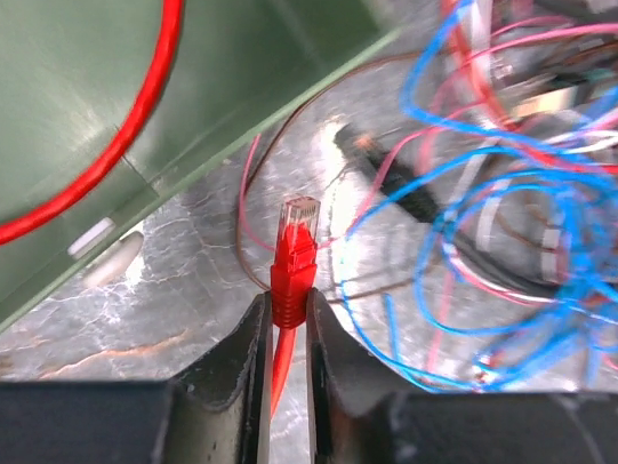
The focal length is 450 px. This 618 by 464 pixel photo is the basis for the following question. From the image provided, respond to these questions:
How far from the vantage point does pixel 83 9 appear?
136 millimetres

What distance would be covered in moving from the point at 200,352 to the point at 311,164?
0.291ft

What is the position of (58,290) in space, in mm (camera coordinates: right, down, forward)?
(-92, 22, 161)

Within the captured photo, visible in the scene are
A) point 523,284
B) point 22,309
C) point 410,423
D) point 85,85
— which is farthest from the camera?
point 523,284

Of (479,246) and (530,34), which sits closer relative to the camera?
(530,34)

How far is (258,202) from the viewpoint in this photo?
0.169m

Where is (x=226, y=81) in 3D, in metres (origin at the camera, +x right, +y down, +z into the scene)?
(-0.028, -0.050, 0.151)

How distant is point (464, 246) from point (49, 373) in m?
0.171

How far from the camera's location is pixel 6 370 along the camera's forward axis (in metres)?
0.165

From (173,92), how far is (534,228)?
0.157 meters

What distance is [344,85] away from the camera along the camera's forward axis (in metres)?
0.163

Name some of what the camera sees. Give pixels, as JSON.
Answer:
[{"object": "blue wires", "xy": [518, 257]}]

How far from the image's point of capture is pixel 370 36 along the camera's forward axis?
102 mm

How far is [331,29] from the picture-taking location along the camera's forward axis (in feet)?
0.419

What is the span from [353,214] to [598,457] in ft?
0.495

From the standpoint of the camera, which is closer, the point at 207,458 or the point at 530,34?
the point at 207,458

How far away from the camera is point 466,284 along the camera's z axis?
201 mm

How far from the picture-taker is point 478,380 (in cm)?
22.0
